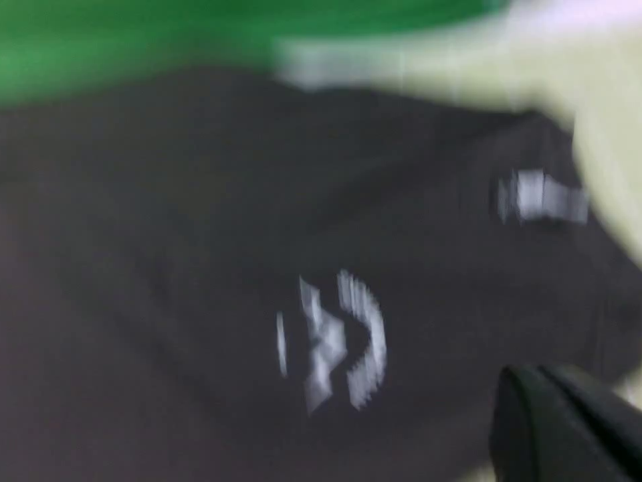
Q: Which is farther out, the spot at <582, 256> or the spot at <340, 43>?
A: the spot at <340, 43>
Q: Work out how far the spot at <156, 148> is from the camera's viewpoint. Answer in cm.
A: 57.8cm
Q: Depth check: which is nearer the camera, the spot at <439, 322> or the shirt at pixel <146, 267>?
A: the spot at <439, 322>
